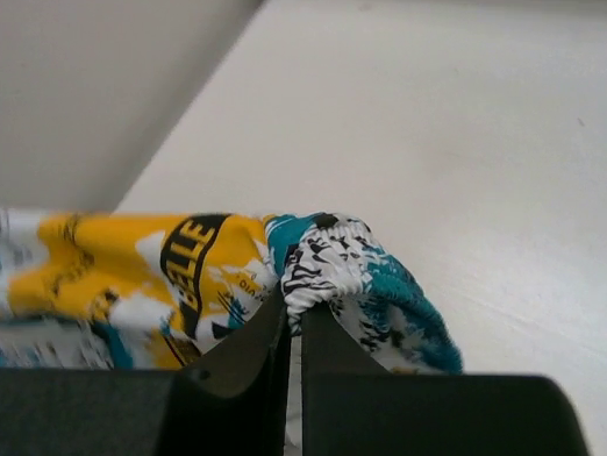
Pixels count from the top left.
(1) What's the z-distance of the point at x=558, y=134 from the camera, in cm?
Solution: I'd estimate 56.6 centimetres.
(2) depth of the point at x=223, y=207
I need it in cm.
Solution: Looks like 76.9 centimetres.
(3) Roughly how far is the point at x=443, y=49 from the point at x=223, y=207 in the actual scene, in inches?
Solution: Around 17.0 inches, point to point.
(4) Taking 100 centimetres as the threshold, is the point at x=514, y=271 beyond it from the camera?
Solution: nope
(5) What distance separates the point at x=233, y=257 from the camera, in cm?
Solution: Roughly 15.4 centimetres from the viewpoint.
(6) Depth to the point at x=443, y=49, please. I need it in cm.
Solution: The depth is 70.2 centimetres.
